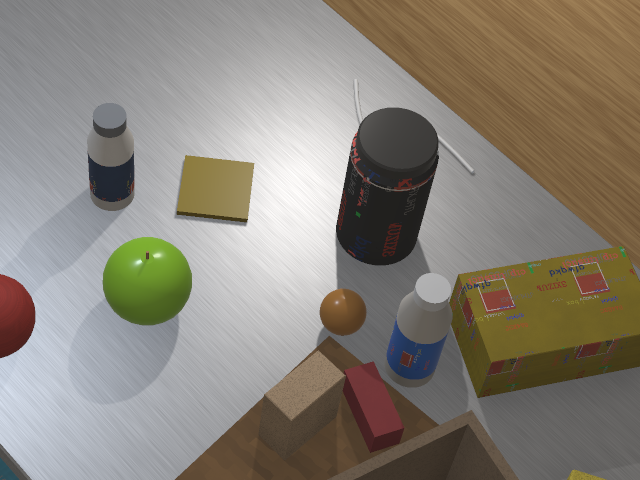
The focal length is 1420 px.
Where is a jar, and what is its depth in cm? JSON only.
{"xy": [387, 185], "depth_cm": 123.9}
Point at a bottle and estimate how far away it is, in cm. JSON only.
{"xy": [111, 158], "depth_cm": 128.7}
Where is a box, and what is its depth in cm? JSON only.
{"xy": [301, 405], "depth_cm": 116.8}
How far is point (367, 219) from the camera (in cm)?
128.7
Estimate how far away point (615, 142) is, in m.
1.499
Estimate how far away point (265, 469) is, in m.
1.215
